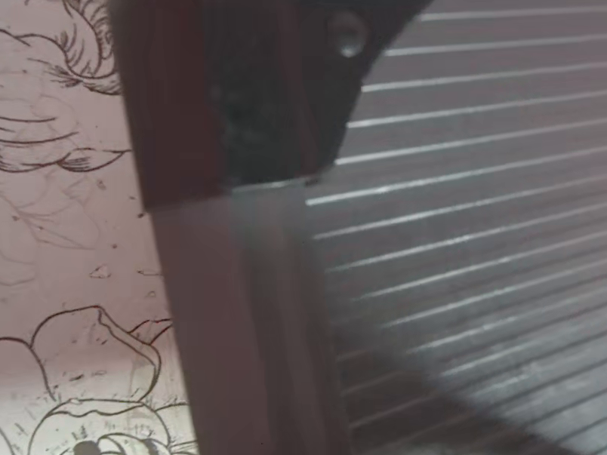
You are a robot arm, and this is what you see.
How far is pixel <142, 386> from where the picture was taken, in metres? That's 0.167 m.
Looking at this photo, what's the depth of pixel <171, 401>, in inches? The depth is 6.6 in.
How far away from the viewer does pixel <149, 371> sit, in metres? I'd estimate 0.167 m.
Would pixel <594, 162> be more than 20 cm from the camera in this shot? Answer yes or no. no
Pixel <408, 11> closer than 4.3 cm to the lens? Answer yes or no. no
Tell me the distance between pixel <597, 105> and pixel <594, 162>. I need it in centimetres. roughly 1.0 cm
